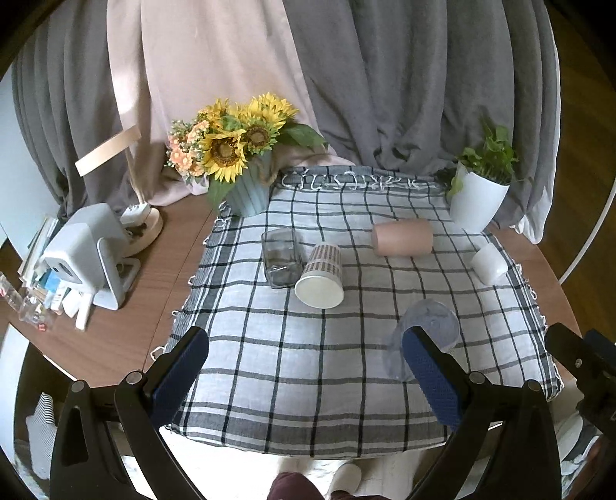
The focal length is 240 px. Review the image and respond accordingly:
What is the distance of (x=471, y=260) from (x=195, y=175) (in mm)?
573

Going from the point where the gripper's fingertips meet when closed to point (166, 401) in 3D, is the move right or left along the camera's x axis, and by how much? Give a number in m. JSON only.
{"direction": "left", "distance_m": 0.050}

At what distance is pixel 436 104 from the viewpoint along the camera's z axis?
0.383 meters

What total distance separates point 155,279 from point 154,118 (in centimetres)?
47.9

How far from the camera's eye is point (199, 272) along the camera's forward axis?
17.11 inches

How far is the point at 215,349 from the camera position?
327mm

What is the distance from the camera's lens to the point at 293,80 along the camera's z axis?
1.441ft

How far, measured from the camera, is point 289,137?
46.9 centimetres

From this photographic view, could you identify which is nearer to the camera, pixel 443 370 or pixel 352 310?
pixel 443 370

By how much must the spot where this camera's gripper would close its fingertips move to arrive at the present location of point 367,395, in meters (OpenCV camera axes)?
(0.083, 0.144, 0.142)

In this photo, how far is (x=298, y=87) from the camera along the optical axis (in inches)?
18.69

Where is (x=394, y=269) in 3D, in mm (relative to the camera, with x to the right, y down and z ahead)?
(165, 15, 417)

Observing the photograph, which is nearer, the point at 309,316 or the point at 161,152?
the point at 309,316

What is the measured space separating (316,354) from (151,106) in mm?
749

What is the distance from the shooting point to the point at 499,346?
0.935ft

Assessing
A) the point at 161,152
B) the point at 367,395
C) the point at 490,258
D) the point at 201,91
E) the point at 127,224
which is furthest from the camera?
the point at 161,152

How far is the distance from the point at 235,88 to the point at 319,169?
312 millimetres

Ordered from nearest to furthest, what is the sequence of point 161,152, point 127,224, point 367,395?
point 367,395 < point 127,224 < point 161,152

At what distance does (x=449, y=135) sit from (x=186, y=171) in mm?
660

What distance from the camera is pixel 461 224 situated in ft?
1.605

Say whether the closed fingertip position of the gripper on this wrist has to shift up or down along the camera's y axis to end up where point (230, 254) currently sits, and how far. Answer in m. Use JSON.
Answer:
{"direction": "up", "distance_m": 0.050}

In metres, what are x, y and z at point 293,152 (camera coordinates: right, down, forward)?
(-0.030, -0.286, 0.572)

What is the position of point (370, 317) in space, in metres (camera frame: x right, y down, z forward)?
(0.101, 0.088, 0.355)

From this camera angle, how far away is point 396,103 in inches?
17.46

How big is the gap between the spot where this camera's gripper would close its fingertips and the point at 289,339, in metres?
0.224

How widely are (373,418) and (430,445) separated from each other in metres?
0.096

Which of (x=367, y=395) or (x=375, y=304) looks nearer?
(x=367, y=395)
